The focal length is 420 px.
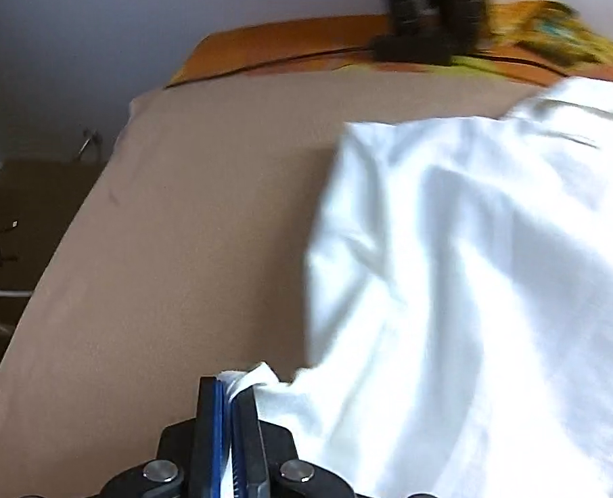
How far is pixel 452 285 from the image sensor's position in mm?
169

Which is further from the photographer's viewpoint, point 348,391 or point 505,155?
point 505,155

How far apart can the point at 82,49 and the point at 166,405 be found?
1.929 ft

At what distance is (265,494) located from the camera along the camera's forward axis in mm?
69

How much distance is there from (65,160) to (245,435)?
1.156m

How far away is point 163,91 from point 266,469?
0.409 meters

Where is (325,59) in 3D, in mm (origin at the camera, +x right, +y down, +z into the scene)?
(23, -167, 342)

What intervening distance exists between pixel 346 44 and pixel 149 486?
367 millimetres

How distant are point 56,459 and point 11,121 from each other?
3.400 feet

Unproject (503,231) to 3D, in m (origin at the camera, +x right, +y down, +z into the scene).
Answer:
(0.095, -0.010, 0.184)

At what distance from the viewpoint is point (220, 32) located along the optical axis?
44.1 cm

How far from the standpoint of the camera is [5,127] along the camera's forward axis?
3.020 ft

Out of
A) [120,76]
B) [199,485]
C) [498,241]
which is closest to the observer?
[199,485]

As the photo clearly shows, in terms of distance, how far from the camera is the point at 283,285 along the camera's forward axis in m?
0.240

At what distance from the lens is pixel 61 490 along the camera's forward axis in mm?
195

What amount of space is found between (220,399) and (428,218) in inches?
5.33

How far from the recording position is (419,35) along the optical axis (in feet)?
0.971

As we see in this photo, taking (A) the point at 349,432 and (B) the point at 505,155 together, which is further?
(B) the point at 505,155

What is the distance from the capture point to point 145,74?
0.564 metres

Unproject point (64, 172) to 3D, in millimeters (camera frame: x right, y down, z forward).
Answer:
(-664, -229, 1008)

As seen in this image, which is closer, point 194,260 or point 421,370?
point 421,370

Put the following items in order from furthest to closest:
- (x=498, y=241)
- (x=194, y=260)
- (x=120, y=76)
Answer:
(x=120, y=76) > (x=194, y=260) > (x=498, y=241)

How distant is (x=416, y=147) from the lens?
22.0 cm
